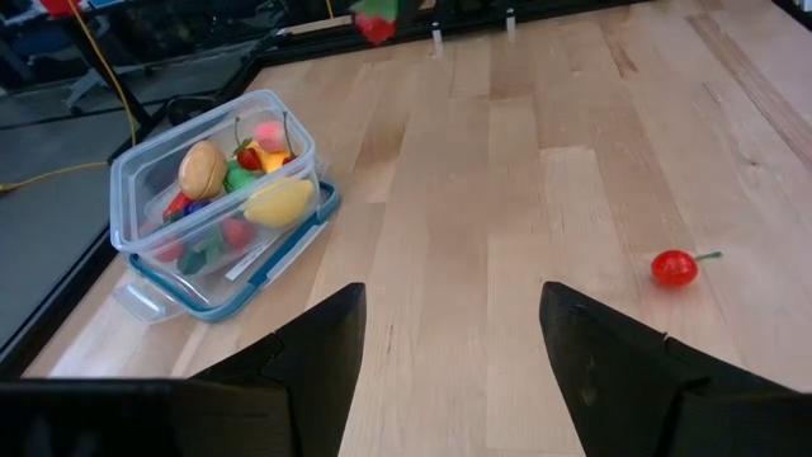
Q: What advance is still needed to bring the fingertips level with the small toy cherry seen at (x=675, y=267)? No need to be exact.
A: 133 mm
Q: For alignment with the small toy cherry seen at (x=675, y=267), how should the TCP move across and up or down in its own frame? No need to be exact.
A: right 153 mm, down 50 mm
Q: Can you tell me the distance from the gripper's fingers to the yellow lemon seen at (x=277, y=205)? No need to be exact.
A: 263 mm
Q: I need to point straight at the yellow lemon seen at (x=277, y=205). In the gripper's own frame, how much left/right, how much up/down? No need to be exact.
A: left 121 mm, down 39 mm
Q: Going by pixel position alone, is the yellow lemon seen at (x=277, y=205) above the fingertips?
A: yes
